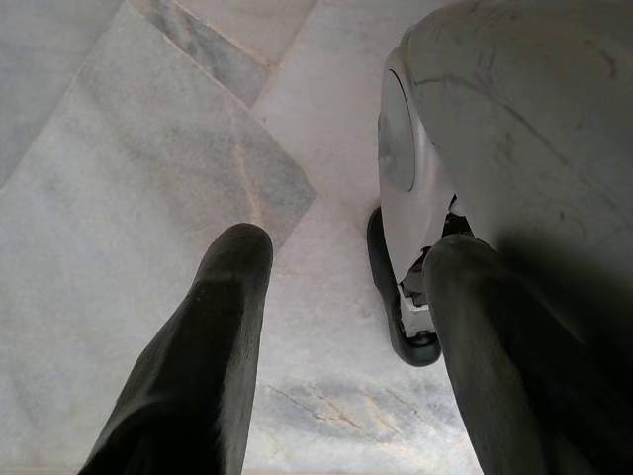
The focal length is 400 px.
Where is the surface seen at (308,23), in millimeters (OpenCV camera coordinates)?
(-12, -265, 503)

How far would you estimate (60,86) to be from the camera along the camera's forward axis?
0.521 meters

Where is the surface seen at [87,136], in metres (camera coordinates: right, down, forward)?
(-0.301, -0.130, 0.525)

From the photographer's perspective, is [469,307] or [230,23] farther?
[230,23]

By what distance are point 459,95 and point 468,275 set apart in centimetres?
5.6

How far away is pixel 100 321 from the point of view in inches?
21.38

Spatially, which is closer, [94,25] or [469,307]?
[469,307]

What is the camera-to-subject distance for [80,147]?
1.729ft

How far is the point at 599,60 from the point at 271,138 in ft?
1.542

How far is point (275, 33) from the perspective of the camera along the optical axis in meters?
0.506

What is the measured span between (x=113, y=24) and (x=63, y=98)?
0.115m

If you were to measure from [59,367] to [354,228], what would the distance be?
0.443 meters

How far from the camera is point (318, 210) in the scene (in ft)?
1.712

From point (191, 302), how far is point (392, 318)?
462 millimetres

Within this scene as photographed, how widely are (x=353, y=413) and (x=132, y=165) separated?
0.439 metres

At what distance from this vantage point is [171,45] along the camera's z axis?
51.3cm

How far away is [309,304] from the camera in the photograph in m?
0.530

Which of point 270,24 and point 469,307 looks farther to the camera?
point 270,24

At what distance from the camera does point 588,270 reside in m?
0.069

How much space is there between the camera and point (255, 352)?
3.68 inches

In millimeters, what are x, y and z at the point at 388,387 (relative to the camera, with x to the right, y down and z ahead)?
(93, 202, 535)
